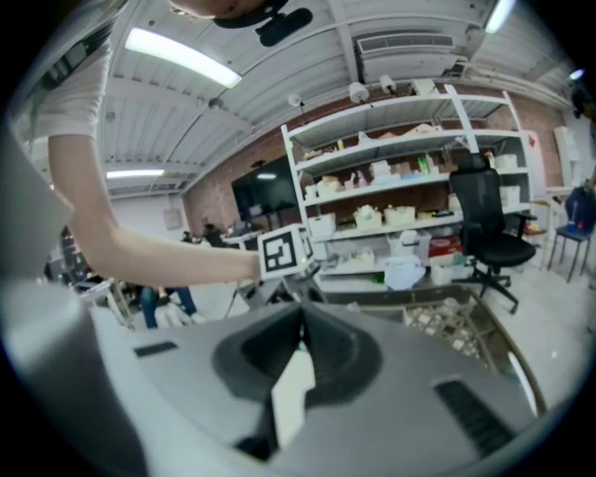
the spot at pixel x=355, y=170 vs the spot at pixel x=317, y=122 farther: spot at pixel x=355, y=170
farther item, the spot at pixel x=381, y=240 vs the spot at pixel x=400, y=228: spot at pixel x=381, y=240
the spot at pixel x=223, y=289 distance from the spot at pixel x=183, y=197 (cm): 382
sensor-to-spot at pixel x=349, y=136 distance (cm): 161
